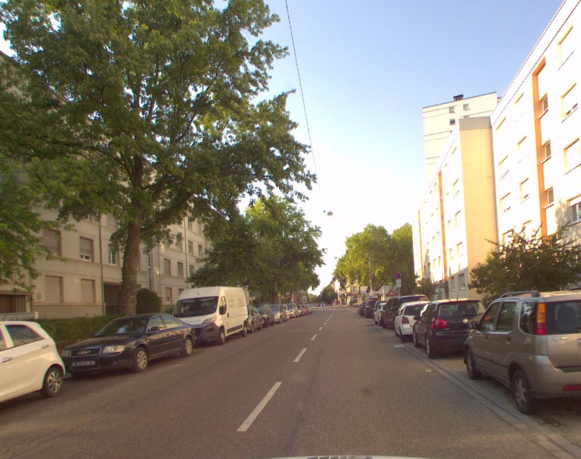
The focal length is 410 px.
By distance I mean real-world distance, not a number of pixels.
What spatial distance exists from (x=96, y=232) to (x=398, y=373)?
1194 inches

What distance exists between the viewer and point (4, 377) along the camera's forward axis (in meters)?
6.74

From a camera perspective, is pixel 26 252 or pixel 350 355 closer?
pixel 350 355

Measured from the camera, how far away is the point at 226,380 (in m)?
7.75

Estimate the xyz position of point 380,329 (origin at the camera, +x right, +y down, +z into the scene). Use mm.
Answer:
(4849, 5269, 21158)

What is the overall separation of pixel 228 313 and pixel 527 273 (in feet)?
45.6

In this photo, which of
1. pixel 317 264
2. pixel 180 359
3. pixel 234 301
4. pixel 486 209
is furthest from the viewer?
pixel 317 264

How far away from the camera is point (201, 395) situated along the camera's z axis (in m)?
6.53

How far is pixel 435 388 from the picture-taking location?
20.7ft

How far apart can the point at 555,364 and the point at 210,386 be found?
5.52m

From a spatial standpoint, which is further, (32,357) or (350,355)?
(350,355)

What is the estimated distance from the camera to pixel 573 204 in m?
20.7

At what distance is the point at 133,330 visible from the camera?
10808 millimetres

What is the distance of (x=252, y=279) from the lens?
136 ft

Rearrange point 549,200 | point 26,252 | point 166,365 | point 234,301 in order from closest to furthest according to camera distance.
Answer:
point 166,365 < point 26,252 < point 234,301 < point 549,200

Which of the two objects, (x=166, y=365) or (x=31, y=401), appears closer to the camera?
(x=31, y=401)

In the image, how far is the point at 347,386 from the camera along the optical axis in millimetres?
6898

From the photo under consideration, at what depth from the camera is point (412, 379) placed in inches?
287

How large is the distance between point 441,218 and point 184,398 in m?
41.9

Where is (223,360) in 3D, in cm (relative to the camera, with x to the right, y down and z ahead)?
(-174, 339, 1063)

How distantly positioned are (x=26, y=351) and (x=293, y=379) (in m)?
4.63

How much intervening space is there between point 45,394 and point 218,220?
17047mm

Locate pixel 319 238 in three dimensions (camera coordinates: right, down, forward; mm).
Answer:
(4749, 1566, 65567)
